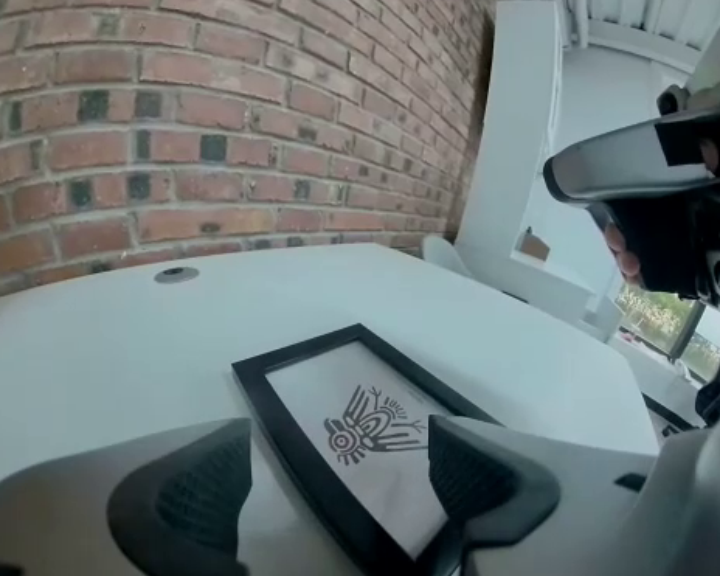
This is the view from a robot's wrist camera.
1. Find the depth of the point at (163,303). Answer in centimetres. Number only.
20.8
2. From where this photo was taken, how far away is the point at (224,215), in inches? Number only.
14.5
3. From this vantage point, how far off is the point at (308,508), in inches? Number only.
3.3
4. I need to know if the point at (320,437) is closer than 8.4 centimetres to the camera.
no
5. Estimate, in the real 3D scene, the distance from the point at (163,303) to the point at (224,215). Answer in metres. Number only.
0.217
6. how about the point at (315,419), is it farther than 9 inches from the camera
no
